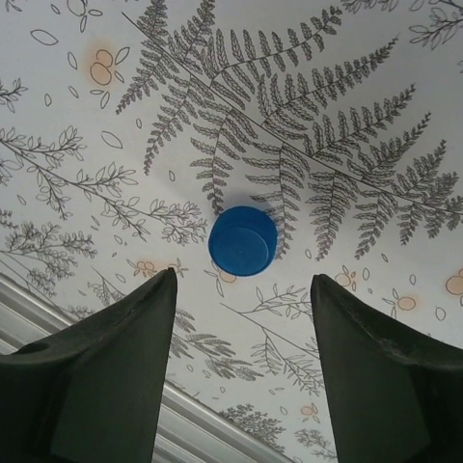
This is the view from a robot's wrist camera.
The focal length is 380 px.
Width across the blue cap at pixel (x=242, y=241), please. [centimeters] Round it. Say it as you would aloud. Three centimetres.
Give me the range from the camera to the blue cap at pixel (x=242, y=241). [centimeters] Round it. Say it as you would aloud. Sixteen centimetres.
